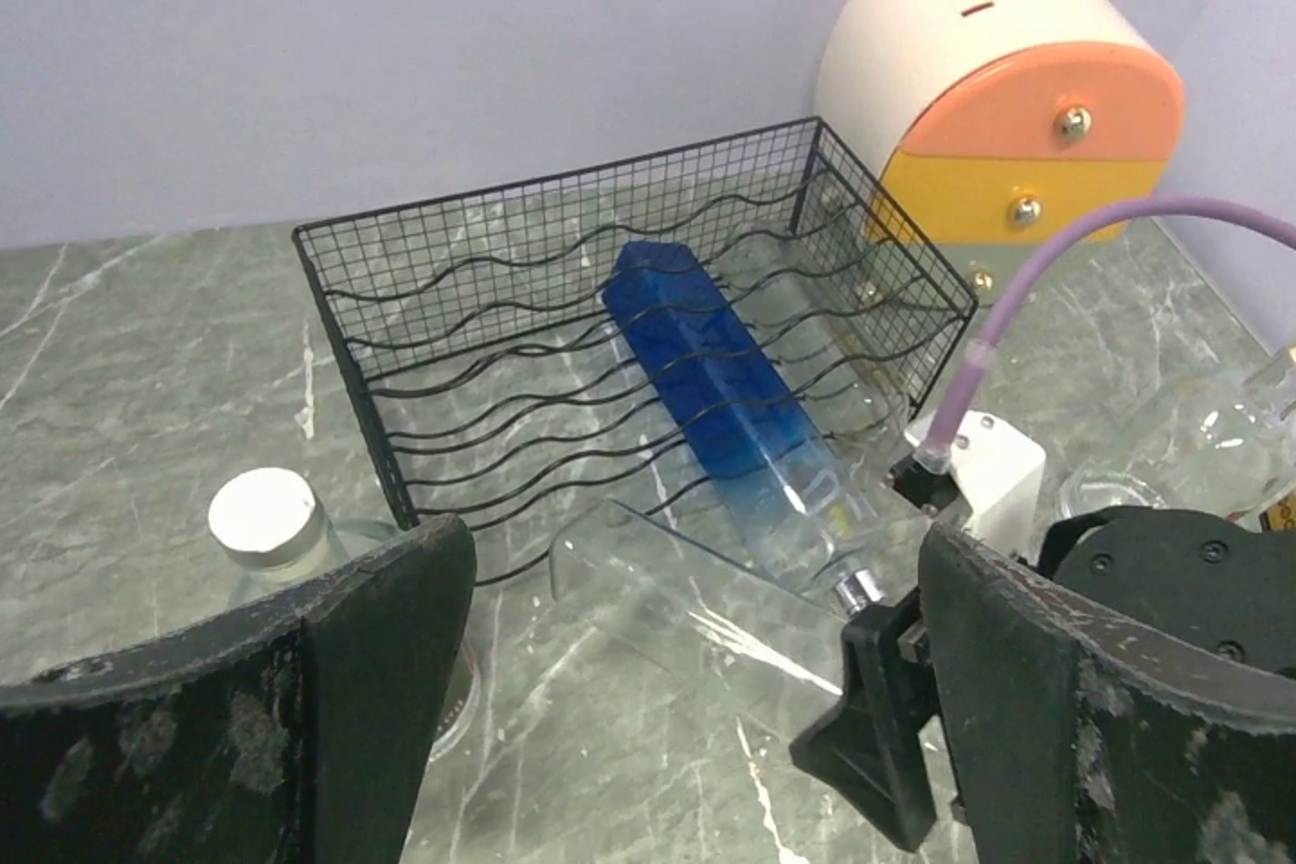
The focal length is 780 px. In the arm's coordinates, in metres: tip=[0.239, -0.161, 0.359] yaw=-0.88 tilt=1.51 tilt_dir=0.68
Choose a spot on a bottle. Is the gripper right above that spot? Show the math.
Bottle: pixel (1203, 454)
Where the gripper would land: (605, 825)
Offset right in the image ~ 0.340 m
Offset up in the image ~ 0.200 m
Image right, in the arm's axes = (cos(yaw), sin(yaw)) = (cos(-0.88), sin(-0.88)) = (0.637, -0.771)
Image up, in the arm's axes = (-sin(yaw), cos(yaw)) = (0.771, 0.637)
Move = offset right * image right + offset up * image up = 0.340 * (0.637, -0.771) + 0.200 * (0.771, 0.637) = (0.371, -0.135) m
Goal = tip + move = (0.239, -0.161) + (0.371, -0.135) = (0.610, -0.296) m
Length of the move = sqrt(0.371**2 + (-0.135)**2) = 0.395 m
Lined up (within 0.02 m)? 0.395 >= 0.02, so no
